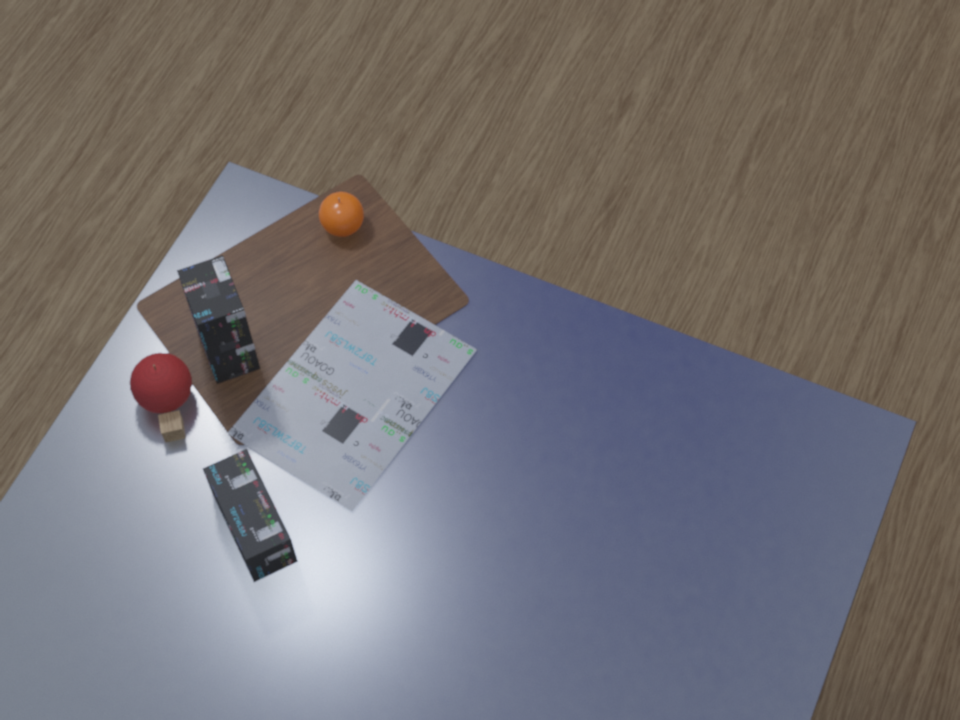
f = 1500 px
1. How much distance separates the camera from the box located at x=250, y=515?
The box located at x=250, y=515 sits about 6.2 feet away.
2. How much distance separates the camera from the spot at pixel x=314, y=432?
It's roughly 6.7 feet from the lens.
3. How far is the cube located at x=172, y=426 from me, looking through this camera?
That's 6.6 feet.
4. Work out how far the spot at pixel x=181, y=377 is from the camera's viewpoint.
Around 6.6 feet.
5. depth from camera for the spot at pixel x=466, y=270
Its depth is about 7.1 feet.
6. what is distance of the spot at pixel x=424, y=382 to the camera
6.8 feet, roughly.
